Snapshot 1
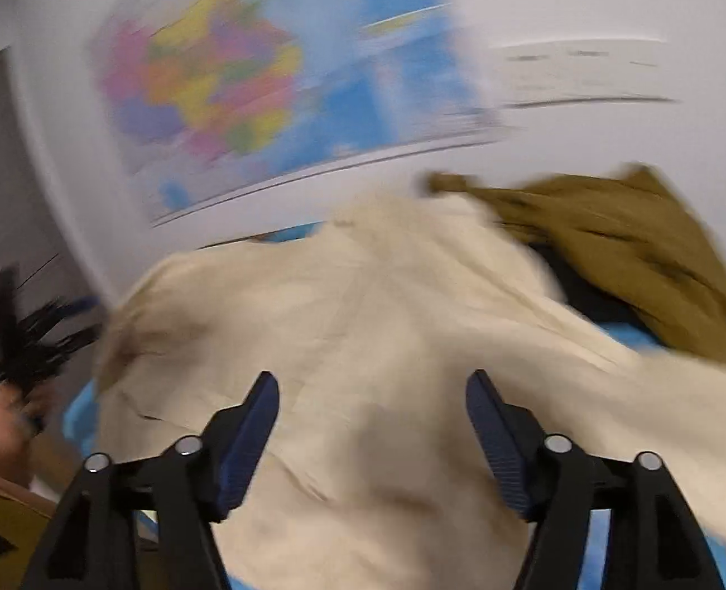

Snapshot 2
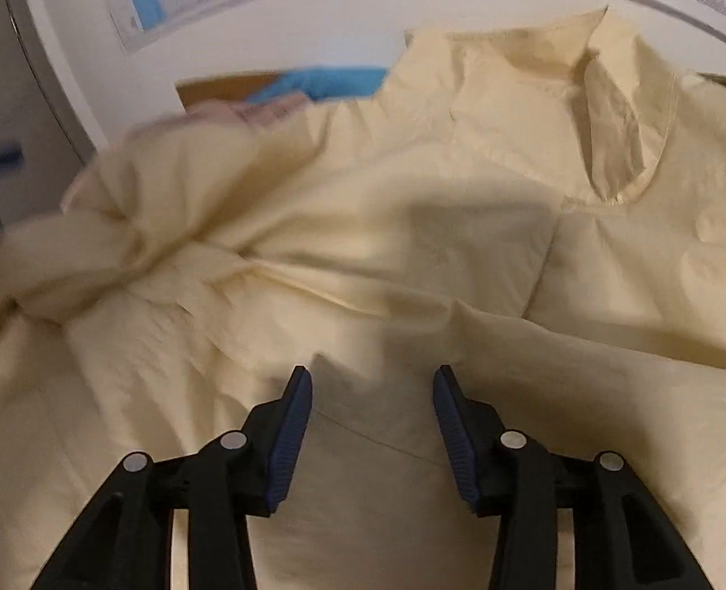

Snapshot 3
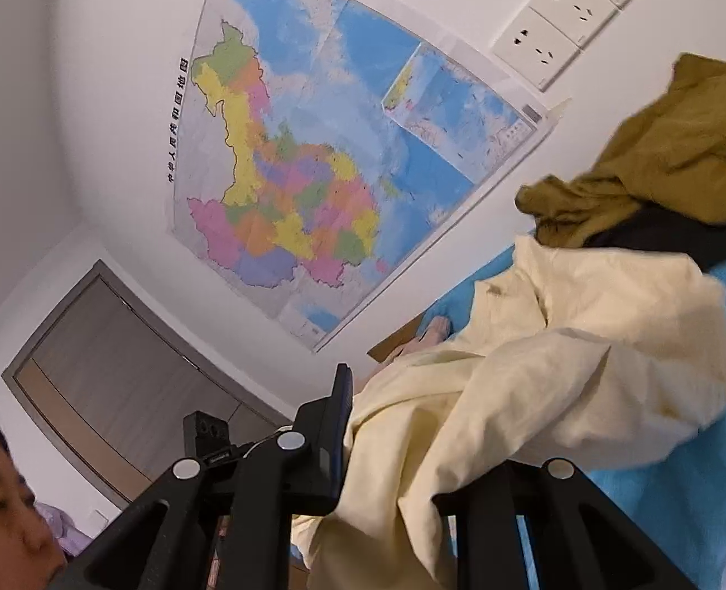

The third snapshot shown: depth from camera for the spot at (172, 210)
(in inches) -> 36.4 inches.
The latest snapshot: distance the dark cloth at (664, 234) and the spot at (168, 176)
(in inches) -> 41.2 inches.
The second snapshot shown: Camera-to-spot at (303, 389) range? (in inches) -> 4.1 inches.
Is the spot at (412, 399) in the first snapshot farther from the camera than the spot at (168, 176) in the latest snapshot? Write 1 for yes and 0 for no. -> 0
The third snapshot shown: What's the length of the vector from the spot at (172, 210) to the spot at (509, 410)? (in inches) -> 42.9 inches.
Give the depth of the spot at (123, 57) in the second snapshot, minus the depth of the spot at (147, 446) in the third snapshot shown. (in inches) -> -35.6 inches.
